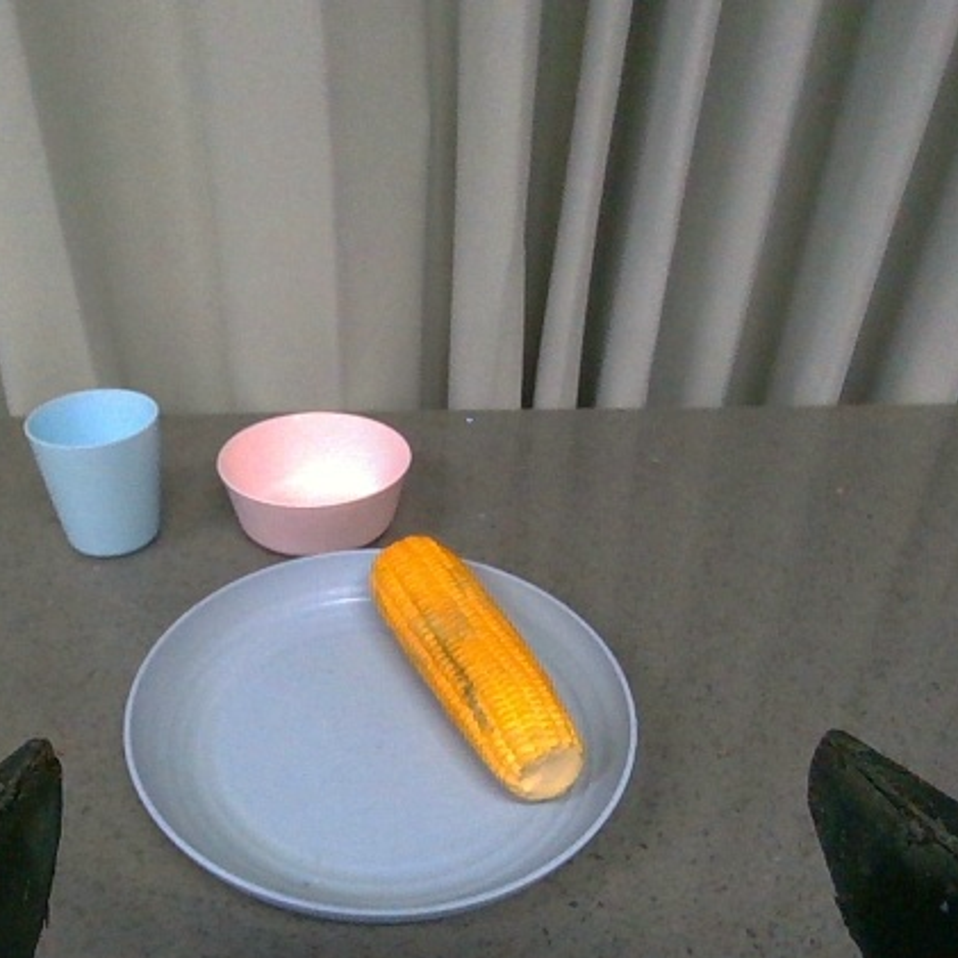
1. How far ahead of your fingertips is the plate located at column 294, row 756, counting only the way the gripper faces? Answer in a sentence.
In the gripper's forward direction, the gap from the tips to the plate located at column 294, row 756 measures 23.4 centimetres.
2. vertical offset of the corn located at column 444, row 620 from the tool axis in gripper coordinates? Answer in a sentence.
For the arm to point straight at the corn located at column 444, row 620, its up/down shift in gripper coordinates is 16.6 centimetres down.
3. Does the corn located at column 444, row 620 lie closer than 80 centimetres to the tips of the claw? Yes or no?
yes
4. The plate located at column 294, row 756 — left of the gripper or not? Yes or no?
yes
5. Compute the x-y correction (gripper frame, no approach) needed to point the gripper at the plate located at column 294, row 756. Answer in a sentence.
Aligning the claw with the plate located at column 294, row 756 in the tool frame takes 3.7 centimetres left and 21.4 centimetres down.
